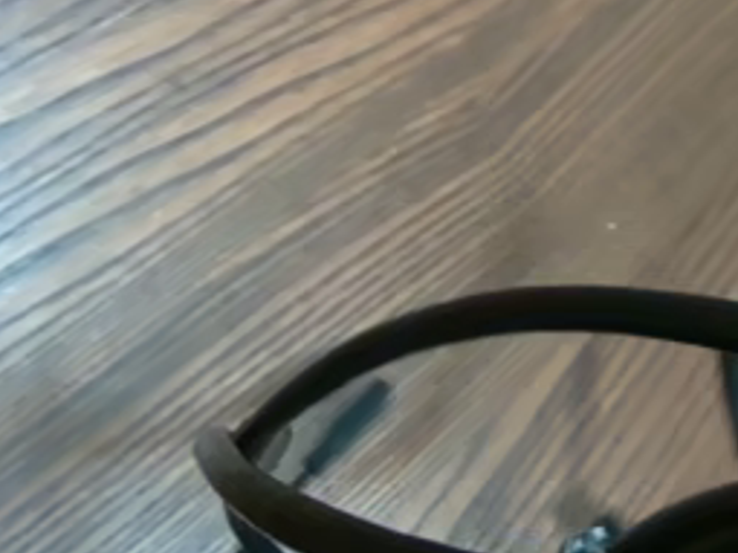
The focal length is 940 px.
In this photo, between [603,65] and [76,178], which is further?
[603,65]

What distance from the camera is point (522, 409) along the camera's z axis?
1.041 ft

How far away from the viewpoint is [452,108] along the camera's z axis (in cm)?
30.6

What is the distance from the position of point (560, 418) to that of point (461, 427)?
4.2 cm

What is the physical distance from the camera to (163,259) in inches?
10.29

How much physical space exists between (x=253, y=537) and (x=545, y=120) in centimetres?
16.7

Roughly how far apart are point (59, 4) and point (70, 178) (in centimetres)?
4.4

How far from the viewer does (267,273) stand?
0.28 m

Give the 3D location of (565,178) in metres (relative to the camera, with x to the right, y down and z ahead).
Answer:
(0.071, -0.035, 0.328)

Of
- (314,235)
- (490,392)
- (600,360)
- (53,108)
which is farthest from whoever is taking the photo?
(600,360)

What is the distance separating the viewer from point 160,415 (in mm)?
260

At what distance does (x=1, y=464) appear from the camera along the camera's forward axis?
242mm

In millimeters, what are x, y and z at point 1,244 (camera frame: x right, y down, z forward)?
(-88, -8, 243)

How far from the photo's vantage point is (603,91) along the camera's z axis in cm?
33.8

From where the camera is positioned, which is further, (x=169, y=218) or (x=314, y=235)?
(x=314, y=235)

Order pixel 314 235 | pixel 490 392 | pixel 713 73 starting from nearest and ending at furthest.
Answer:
1. pixel 314 235
2. pixel 490 392
3. pixel 713 73

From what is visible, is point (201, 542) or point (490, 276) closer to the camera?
point (201, 542)

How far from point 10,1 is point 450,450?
0.18m

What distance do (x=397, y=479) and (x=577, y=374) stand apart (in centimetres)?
7.9

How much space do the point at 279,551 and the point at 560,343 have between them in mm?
121

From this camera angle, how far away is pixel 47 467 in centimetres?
24.7

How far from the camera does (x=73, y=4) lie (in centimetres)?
25.1

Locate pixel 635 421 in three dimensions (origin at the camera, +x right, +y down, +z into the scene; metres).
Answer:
(0.100, 0.054, 0.343)
